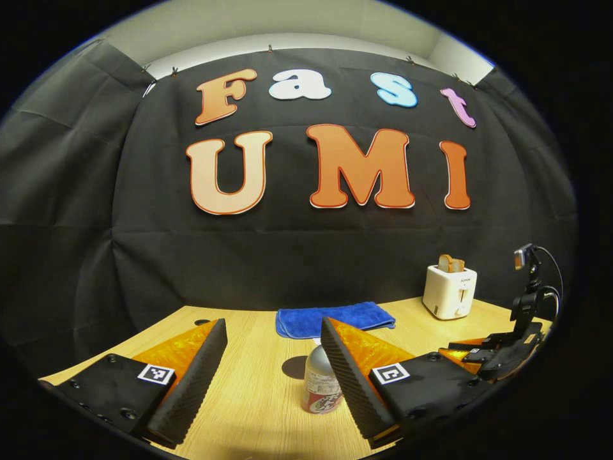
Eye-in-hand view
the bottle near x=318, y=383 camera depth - 17.8 centimeters
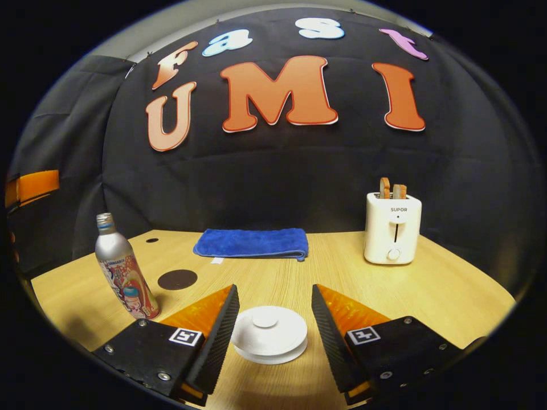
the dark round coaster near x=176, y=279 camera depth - 33.7 centimeters
